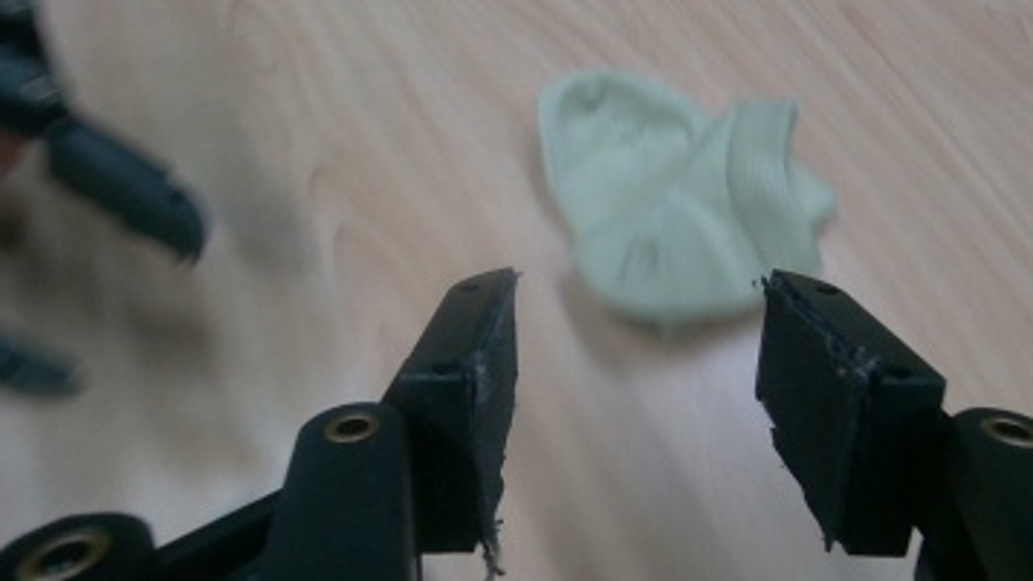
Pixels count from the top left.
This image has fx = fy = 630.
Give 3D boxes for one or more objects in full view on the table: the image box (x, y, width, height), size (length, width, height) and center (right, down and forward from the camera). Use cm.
light green cloth: [538, 69, 298, 258]; [10.1, 8.3, 2.4]; [4.9, -2.6, 19.7] cm

